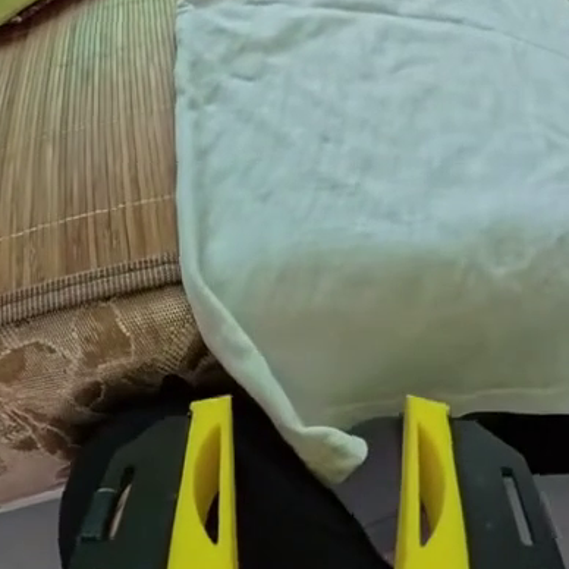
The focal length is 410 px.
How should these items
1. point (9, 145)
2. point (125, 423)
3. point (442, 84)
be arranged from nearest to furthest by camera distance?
point (125, 423)
point (9, 145)
point (442, 84)

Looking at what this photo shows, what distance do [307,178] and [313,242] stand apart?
50mm

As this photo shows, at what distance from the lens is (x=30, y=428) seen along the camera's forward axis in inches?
10.20

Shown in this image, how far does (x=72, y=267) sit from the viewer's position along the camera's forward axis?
0.253 meters

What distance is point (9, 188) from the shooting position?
27.5 centimetres

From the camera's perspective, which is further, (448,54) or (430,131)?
(448,54)

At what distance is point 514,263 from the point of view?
0.965ft

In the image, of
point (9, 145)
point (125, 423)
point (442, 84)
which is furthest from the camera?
point (442, 84)

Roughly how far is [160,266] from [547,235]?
29.1 centimetres

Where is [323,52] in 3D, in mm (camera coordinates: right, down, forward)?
(30, -206, 344)

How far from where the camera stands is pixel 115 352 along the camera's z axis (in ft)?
0.818

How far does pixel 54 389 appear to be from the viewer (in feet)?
0.807

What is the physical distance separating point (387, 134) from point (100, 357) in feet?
0.859

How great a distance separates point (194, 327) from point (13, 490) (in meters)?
0.246

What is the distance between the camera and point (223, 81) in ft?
1.003

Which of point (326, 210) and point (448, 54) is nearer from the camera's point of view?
point (326, 210)

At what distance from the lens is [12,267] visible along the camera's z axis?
0.249 meters

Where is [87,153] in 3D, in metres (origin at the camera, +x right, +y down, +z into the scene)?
(-0.144, -0.104, 0.292)

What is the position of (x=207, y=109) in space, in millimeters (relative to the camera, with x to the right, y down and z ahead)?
(-55, -127, 291)

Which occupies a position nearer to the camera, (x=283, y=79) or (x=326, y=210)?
(x=326, y=210)

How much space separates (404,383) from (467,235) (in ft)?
0.408

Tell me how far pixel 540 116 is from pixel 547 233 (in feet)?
0.498

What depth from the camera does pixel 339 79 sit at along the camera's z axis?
331 millimetres
